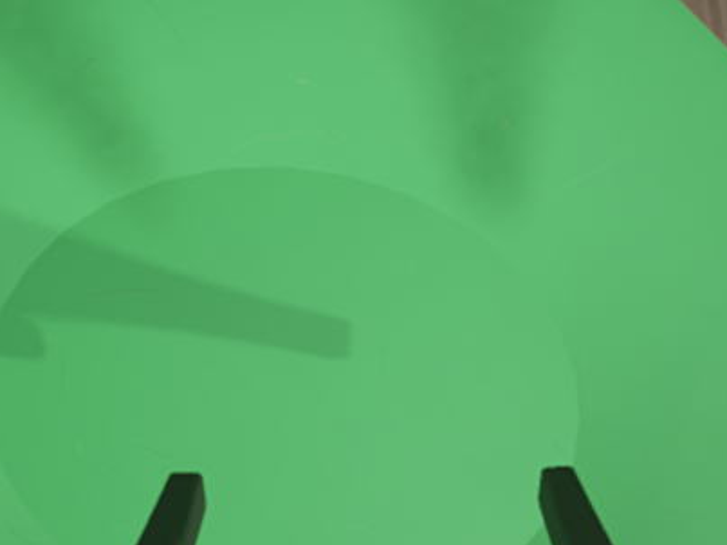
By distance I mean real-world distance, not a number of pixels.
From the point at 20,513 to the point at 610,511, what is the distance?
15.5cm

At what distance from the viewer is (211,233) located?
142mm

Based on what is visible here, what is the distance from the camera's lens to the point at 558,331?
0.151m

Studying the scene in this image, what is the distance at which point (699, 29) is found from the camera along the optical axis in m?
0.103

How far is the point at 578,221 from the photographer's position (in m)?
0.133

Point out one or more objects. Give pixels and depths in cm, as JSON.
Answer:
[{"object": "plate", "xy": [293, 284], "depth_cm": 14.7}]

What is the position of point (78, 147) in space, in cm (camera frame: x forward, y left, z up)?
(12.9, 5.5, 2.4)

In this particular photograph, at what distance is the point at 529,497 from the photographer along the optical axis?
0.175 metres

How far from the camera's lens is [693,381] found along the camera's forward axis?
0.484 feet

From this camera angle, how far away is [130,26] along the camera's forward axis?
0.369ft

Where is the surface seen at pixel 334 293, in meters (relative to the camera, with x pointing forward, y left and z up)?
(0.148, 0.006, -0.005)

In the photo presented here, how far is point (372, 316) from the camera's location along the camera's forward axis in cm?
15.0
